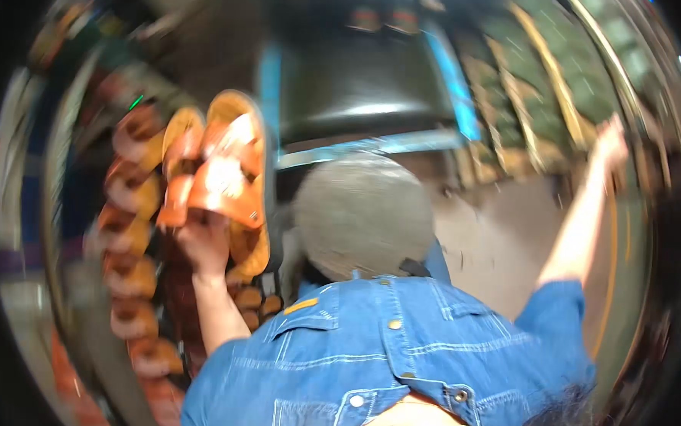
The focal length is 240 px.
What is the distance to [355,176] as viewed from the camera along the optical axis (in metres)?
0.600

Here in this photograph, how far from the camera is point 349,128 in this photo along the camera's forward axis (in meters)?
0.622

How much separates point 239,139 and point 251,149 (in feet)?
0.075

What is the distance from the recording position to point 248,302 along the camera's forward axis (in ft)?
2.873

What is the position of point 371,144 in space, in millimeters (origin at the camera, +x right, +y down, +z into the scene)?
(85, -191, 633)

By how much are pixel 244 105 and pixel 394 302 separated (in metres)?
0.331

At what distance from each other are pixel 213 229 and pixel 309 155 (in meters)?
0.404

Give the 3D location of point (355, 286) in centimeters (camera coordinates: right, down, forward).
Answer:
(2.2, 10.7, 33.1)

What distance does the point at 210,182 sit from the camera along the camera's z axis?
0.810 ft

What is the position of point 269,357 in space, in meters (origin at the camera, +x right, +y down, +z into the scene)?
(-0.084, 0.168, 0.228)

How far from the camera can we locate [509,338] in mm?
188

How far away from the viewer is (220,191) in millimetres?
248

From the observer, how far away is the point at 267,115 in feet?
1.966

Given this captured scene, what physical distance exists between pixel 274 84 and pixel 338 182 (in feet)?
1.175

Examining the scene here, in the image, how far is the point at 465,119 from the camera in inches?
22.34

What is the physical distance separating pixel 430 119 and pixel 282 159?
0.436m

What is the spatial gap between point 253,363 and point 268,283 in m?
1.158

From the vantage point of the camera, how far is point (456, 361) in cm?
17.7
